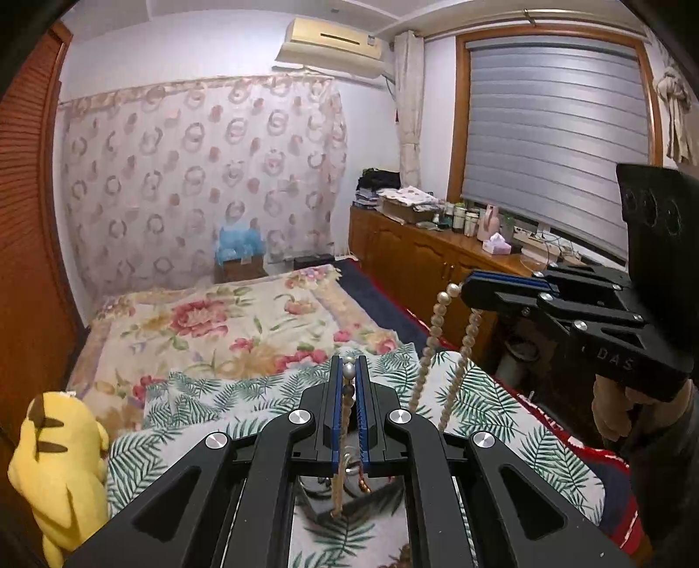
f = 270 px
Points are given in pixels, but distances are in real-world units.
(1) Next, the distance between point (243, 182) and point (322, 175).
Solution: About 0.63 m
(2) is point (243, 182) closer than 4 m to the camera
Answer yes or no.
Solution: Yes
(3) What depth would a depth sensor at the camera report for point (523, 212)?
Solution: About 1.43 m
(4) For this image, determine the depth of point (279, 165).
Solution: About 1.82 m
